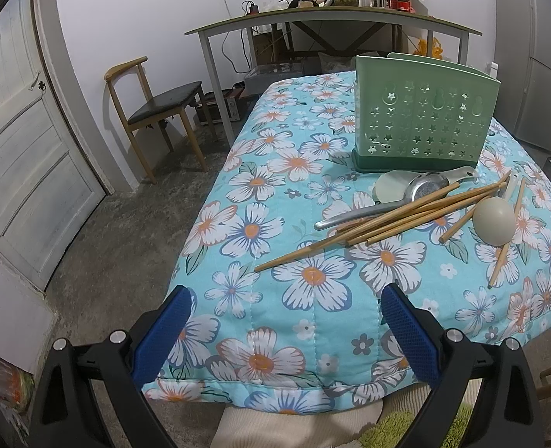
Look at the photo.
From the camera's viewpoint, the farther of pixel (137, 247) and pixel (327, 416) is pixel (137, 247).
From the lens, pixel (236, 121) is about 158.9 centimeters away.
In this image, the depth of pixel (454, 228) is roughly 19.1 centimeters.
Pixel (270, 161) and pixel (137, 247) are 89.1 centimeters apart.
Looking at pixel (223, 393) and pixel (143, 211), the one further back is pixel (143, 211).
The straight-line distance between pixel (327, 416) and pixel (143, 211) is 120.9 centimeters.
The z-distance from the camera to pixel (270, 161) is 30.2 centimeters.
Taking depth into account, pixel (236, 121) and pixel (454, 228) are 164.8 centimeters apart.
